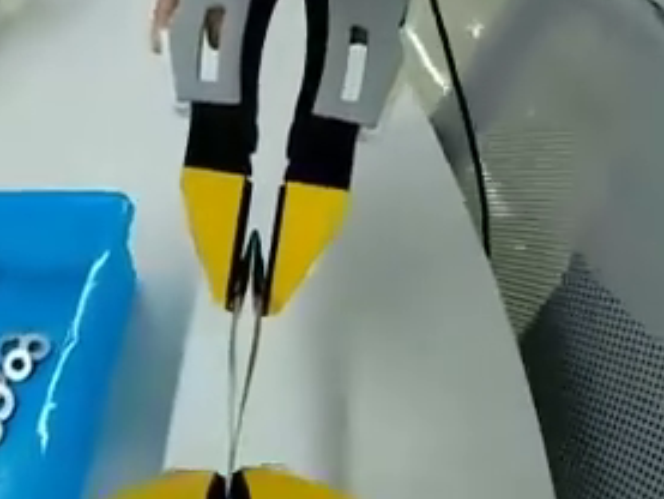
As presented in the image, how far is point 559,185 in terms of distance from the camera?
11.90 inches

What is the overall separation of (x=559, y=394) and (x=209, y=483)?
0.229m

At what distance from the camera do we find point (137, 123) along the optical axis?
1.161 feet

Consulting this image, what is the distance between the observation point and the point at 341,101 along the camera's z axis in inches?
6.21

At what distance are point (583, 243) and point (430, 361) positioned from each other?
133mm

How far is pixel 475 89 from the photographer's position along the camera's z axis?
36.3 centimetres

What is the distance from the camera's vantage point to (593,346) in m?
0.260

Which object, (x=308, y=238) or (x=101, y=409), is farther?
(x=101, y=409)

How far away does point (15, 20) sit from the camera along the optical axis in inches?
21.40

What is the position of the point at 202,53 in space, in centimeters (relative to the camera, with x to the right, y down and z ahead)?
(-4.1, -6.5, 15.4)

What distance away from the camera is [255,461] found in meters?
0.187

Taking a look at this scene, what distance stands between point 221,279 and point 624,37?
0.279 m

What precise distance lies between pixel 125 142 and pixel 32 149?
7.5 centimetres

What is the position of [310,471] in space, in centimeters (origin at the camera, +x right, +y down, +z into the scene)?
(-0.5, 8.7, 18.6)

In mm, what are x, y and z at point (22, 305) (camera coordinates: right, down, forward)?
(-156, 30, 222)

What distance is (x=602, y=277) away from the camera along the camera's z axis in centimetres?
26.9

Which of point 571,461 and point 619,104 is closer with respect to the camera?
point 571,461

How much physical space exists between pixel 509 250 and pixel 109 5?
57.3cm

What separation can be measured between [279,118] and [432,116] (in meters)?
0.125

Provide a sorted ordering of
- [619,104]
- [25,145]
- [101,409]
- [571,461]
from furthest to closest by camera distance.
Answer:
[25,145] → [619,104] → [571,461] → [101,409]

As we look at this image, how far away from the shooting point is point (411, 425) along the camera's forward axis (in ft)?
0.677

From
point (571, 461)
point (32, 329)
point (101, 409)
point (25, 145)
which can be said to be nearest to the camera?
point (101, 409)

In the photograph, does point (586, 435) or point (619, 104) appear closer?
point (586, 435)
